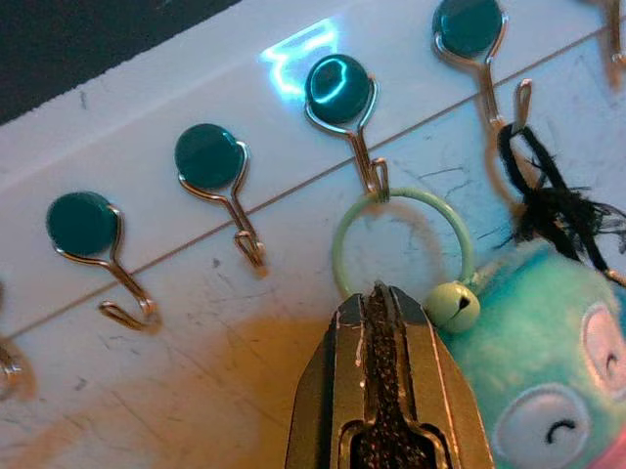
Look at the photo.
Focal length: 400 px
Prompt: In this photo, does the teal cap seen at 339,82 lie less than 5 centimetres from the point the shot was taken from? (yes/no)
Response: No

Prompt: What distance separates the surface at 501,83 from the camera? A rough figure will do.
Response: 12 centimetres

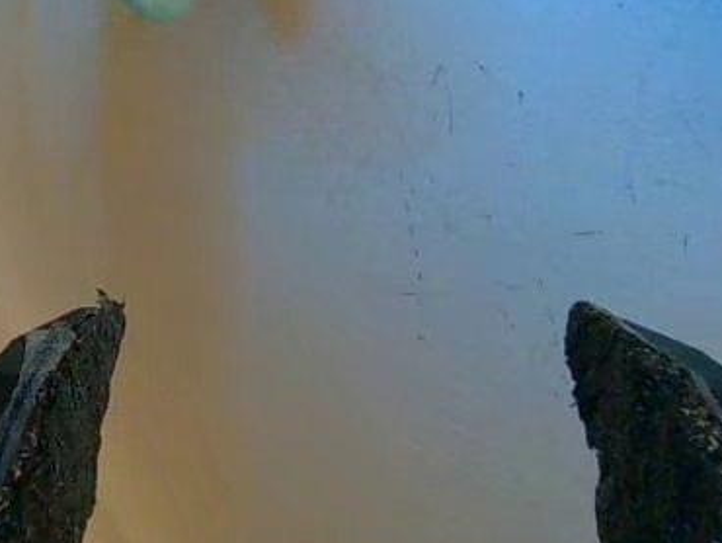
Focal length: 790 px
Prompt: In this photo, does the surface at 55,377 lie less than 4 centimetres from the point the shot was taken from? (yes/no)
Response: No

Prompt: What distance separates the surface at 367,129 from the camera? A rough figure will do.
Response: 29 centimetres

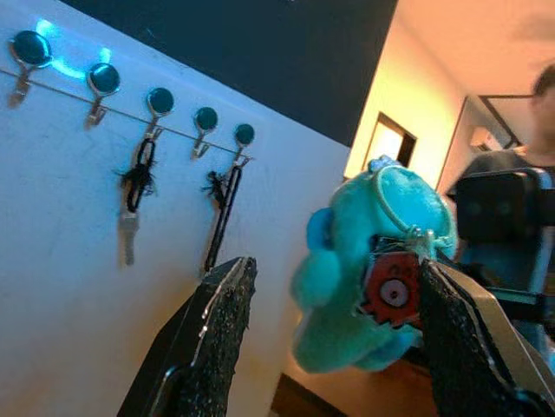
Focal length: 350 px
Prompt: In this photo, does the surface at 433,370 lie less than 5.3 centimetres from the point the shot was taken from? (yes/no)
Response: No

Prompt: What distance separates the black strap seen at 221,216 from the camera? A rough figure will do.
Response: 32 centimetres

